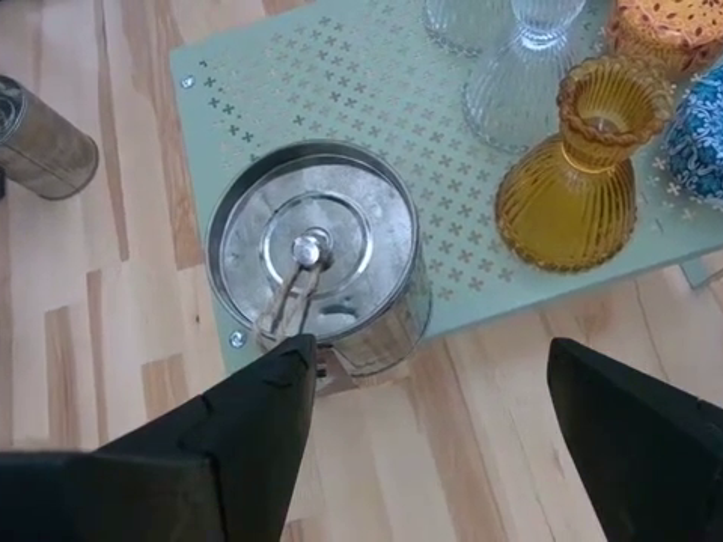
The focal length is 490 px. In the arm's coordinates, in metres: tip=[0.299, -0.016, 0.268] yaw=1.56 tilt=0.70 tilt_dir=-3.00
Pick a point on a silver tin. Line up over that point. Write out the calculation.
Silver tin: pixel (30, 142)
Spot straight below the gripper: (447, 414)
Error right in the image ≈ -0.340 m
Error up in the image ≈ 0.215 m
Image right, in the arm's axes = (cos(yaw), sin(yaw)) = (cos(1.56), sin(1.56)) = (0.011, 1.000)
Image up, in the arm's axes = (-sin(yaw), cos(yaw)) = (-1.000, 0.011)
Move = error right * image right + error up * image up = -0.340 * (0.011, 1.000) + 0.215 * (-1.000, 0.011) = (-0.219, -0.338) m
Target = tip + move = (0.299, -0.016) + (-0.219, -0.338) = (0.080, -0.354) m
Length of the move = sqrt((-0.219)^2 + (-0.338)^2) = 0.403 m
Lined up before moving (within 0.02 m)? 0.403 >= 0.02, so no
